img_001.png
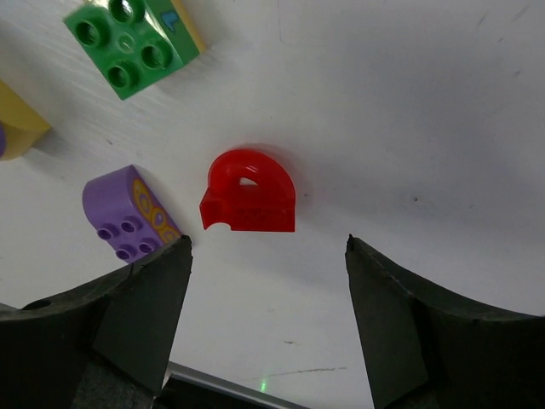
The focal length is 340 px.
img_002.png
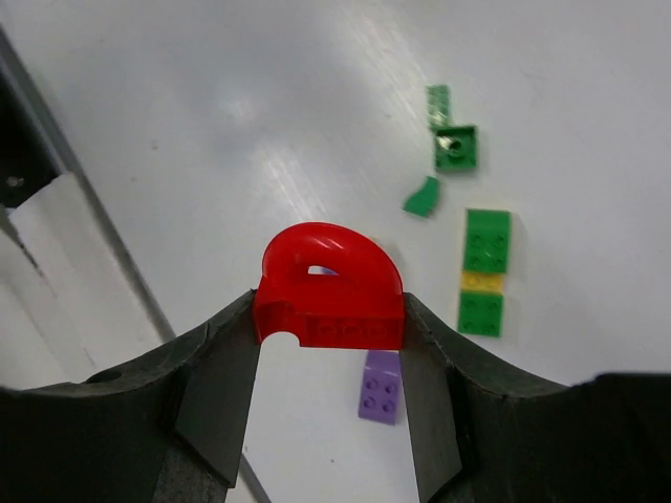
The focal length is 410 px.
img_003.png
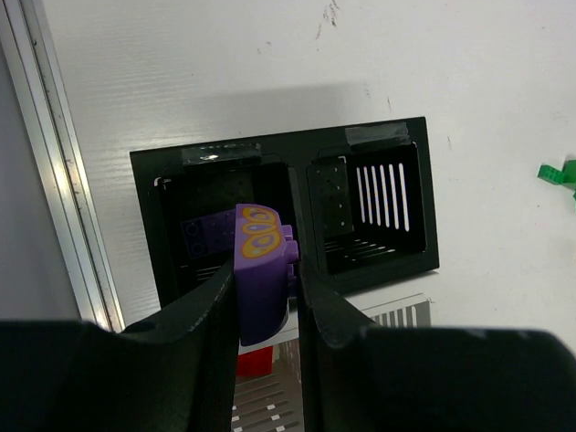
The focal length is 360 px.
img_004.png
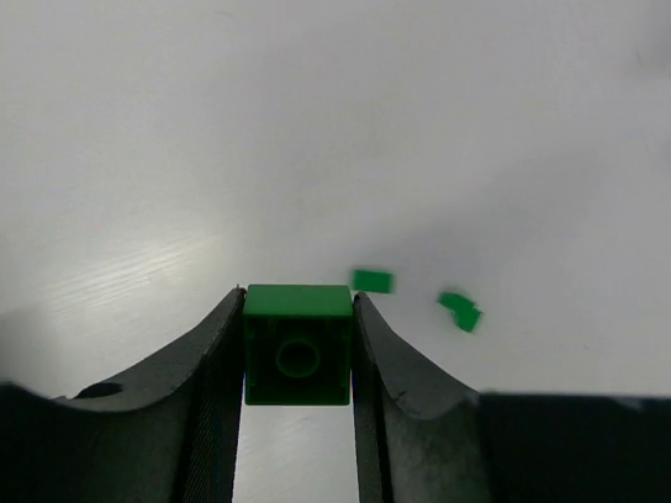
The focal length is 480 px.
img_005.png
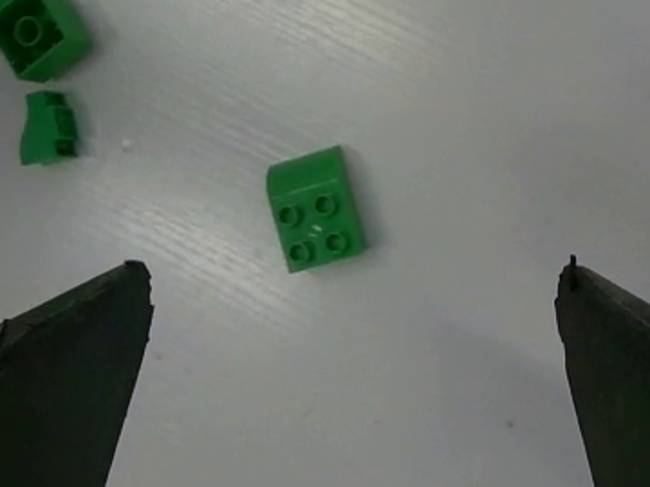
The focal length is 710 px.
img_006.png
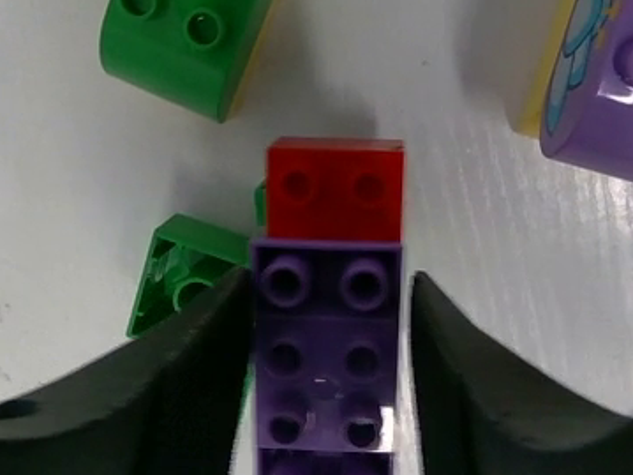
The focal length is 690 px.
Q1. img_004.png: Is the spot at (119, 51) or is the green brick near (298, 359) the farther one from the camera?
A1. The spot at (119, 51).

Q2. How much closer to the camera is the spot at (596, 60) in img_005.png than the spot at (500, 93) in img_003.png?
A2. 0.144 m.

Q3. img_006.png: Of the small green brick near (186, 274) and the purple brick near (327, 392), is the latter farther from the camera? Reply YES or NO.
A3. NO.

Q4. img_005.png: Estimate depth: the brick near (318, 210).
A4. Approx. 0.293 m.

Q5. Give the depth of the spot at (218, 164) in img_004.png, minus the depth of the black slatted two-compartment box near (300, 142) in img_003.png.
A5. 0.134 m.

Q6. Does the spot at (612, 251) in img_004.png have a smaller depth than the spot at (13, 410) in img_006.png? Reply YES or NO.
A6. NO.

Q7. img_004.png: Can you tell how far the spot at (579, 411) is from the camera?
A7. Approx. 0.034 m.

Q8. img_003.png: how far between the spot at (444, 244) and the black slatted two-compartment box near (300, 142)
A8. Approx. 0.275 m.

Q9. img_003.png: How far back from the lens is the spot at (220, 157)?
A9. Approx. 0.201 m.

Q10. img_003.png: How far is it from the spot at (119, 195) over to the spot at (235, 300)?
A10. Approx. 0.233 m.

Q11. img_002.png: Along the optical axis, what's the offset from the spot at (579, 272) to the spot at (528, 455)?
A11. Approx. -0.266 m.

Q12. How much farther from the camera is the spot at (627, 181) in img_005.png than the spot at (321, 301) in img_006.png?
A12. 0.134 m.

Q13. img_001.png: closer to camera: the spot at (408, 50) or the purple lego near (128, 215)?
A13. The spot at (408, 50).

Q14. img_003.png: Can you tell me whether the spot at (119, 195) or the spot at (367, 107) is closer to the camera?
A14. The spot at (119, 195).

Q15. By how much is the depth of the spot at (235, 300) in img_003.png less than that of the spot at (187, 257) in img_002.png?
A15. 0.274 m.

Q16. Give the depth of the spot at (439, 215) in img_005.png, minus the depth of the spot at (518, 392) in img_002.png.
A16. 0.238 m.

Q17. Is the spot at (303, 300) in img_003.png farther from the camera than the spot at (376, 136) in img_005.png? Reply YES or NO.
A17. NO.

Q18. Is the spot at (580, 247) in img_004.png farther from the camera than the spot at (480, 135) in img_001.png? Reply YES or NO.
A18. YES.

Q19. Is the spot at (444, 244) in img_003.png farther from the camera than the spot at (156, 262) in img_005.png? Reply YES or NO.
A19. YES.

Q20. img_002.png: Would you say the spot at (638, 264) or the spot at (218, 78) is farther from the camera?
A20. The spot at (218, 78).

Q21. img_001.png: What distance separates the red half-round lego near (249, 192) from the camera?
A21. Approx. 0.172 m.

